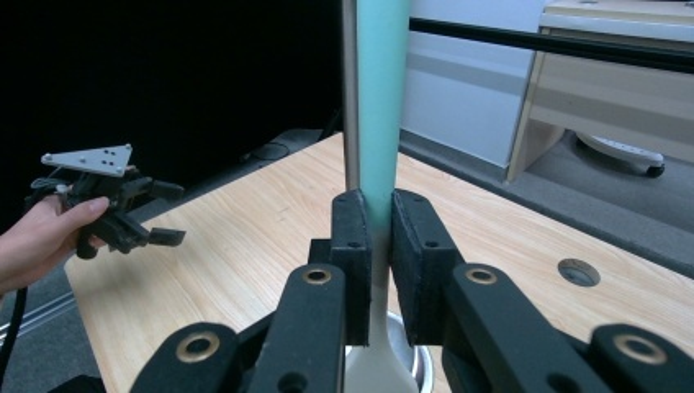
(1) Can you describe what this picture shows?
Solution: A black gripper has its jaws around an upright mint-green and white utensil over a wooden table, while a person's hand at the left holds a black mechanical device.
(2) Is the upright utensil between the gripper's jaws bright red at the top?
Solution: No, it's mint green.
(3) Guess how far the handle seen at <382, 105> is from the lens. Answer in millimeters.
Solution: Around 84 mm
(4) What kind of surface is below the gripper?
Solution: A light wood-grain tabletop.
